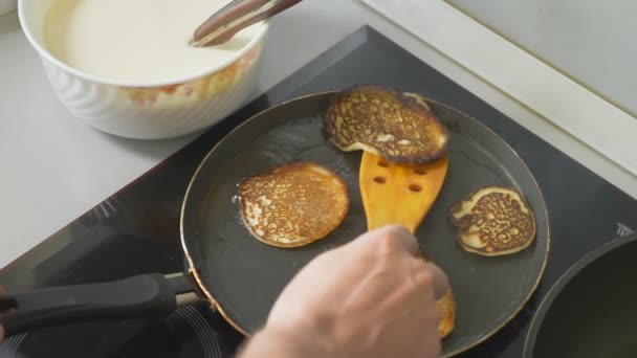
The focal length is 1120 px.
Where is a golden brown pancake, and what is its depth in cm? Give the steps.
Position in the image: (386, 125)
Opposite edges: (327, 109), (447, 141)
Apparent size = sqrt((447 - 327)**2 + (141 - 109)**2) = 124 px
True size ~ 9.0 cm
Depth = focal length * true size / apparent size = 1120 * 9.0 / 124 = 81.3 cm
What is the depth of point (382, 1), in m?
0.909
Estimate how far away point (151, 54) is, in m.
0.794
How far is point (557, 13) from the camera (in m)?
0.842
